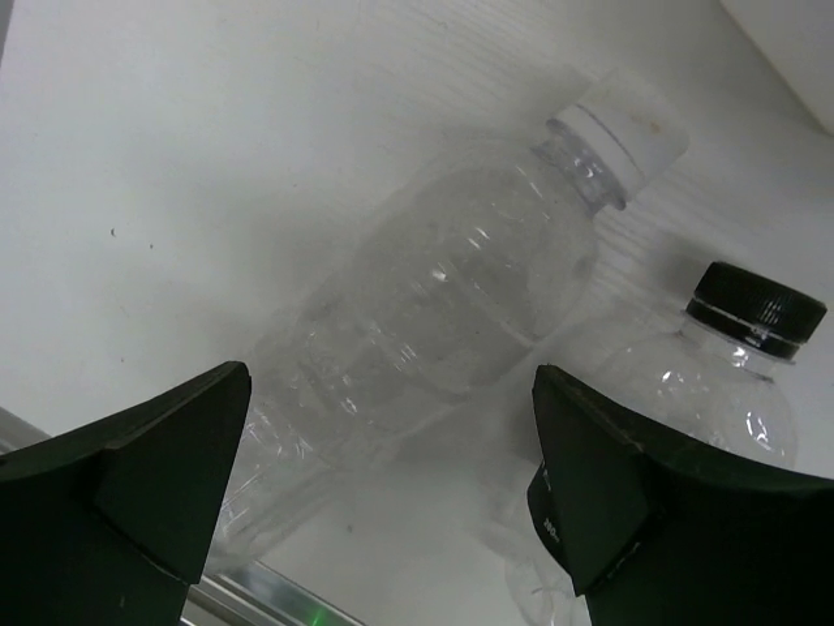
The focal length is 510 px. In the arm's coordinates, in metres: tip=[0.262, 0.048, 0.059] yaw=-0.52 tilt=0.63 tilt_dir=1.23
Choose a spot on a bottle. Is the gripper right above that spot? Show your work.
Bottle: pixel (476, 261)
Where the gripper would land: (410, 328)
Offset right in the image: about 0.024 m
Offset up in the image: about 0.027 m
Image right, in the arm's axes = (cos(yaw), sin(yaw)) = (cos(-0.52), sin(-0.52)) = (0.868, -0.497)
Image up, in the arm's axes = (-sin(yaw), cos(yaw)) = (0.497, 0.868)
Move = offset right * image right + offset up * image up = 0.024 * (0.868, -0.497) + 0.027 * (0.497, 0.868) = (0.034, 0.012) m
New position = tip + move = (0.262, 0.048) + (0.034, 0.012) = (0.296, 0.060) m
Distance to move = sqrt(0.034^2 + 0.012^2) = 0.036 m
Lined up (within 0.02 m)? 0.036 >= 0.02, so no
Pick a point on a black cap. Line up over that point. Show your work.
Black cap: pixel (739, 303)
Where the gripper would land: (410, 328)
Offset right in the image: about 0.098 m
Offset up in the image: about 0.023 m
Image right, in the arm's axes = (cos(yaw), sin(yaw)) = (cos(-0.52), sin(-0.52)) = (0.868, -0.497)
Image up, in the arm's axes = (-sin(yaw), cos(yaw)) = (0.497, 0.868)
Move = offset right * image right + offset up * image up = 0.098 * (0.868, -0.497) + 0.023 * (0.497, 0.868) = (0.096, -0.029) m
New position = tip + move = (0.262, 0.048) + (0.096, -0.029) = (0.358, 0.019) m
Distance to move = sqrt(0.096^2 + (-0.029)^2) = 0.100 m
Lined up to begin with (within 0.02 m)? 0.100 >= 0.02, so no
